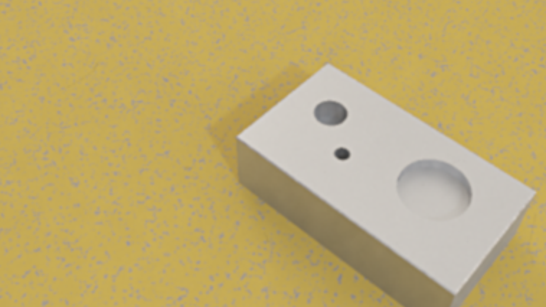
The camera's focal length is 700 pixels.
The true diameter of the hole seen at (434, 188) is 0.03 m.
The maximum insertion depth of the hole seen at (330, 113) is 0.01 m.
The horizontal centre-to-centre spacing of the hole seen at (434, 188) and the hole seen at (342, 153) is 0.04 m.
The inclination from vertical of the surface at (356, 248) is 0°.
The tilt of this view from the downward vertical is 39°.
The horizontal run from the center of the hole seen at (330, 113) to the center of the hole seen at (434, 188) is 0.05 m.
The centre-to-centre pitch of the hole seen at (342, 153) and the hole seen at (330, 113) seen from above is 0.02 m.
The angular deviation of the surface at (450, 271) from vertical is 90°.
